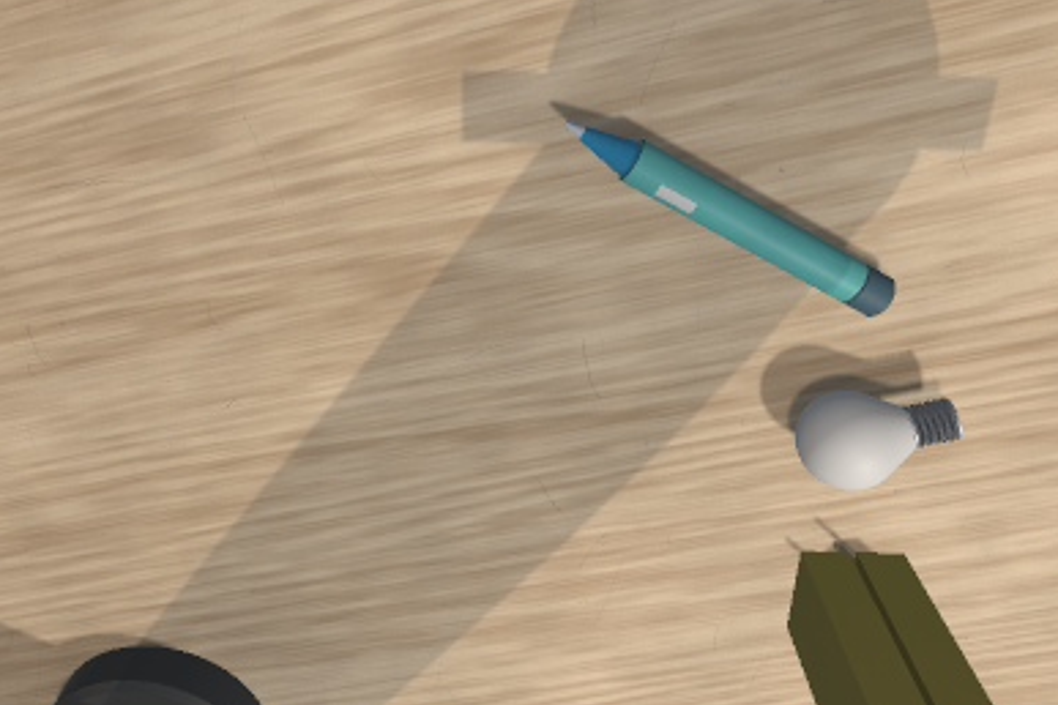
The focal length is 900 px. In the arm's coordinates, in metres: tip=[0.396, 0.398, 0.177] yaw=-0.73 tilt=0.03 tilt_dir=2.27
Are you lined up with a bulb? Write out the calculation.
Bulb: pixel (867, 435)
Going straight down, the gripper lands at: (658, 166)
Gap right in the image ≈ 0.066 m
Gap up in the image ≈ -0.079 m
Image right, in the arm's axes = (cos(yaw), sin(yaw)) = (cos(-0.73), sin(-0.73)) = (0.745, -0.667)
Image up, in the arm's axes = (-sin(yaw), cos(yaw)) = (0.667, 0.745)
Move = gap right × image right + gap up × image up = 0.066 × (0.745, -0.667) + (-0.079) × (0.667, 0.745) = (-0.004, -0.103) m
Target = tip + move = (0.396, 0.398) + (-0.004, -0.103) = (0.392, 0.295) m
Length of the move = √((-0.004)² + (-0.103)²) = 0.103 m
Lined up (within 0.02 m)? 0.103 ≥ 0.02, so no
